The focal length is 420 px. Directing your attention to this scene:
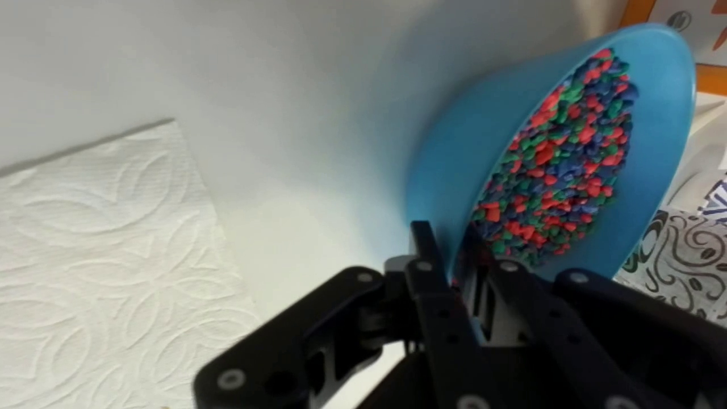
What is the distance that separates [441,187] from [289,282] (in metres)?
0.089

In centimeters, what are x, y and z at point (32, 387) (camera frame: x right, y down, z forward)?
(-12.4, 6.7, 15.5)

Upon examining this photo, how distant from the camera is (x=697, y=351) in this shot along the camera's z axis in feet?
0.307

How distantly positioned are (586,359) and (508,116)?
0.087 meters

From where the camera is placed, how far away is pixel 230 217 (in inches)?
6.71

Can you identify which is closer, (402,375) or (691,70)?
(402,375)

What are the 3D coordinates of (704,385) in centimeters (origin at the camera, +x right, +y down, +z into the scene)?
(7.5, 4.0, 9.2)

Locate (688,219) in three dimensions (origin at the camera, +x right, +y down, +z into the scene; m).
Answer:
(0.219, 0.009, 0.285)

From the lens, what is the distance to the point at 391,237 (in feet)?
0.757

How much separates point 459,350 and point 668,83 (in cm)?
19.4

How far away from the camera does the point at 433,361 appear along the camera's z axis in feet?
0.261

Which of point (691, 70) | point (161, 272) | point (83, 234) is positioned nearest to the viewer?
point (83, 234)

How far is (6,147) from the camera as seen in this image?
121 millimetres

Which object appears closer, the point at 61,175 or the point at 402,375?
the point at 402,375

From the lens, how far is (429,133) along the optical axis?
0.210 metres

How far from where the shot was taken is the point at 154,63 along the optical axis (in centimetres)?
13.2

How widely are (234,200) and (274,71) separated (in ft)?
0.175

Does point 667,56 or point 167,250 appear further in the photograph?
point 667,56

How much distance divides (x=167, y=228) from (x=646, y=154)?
243mm

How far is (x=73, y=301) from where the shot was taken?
0.150m

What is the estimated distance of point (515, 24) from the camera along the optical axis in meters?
0.211

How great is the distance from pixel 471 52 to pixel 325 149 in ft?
0.288

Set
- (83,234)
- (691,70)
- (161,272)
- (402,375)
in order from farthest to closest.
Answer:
(691,70) > (161,272) > (83,234) > (402,375)
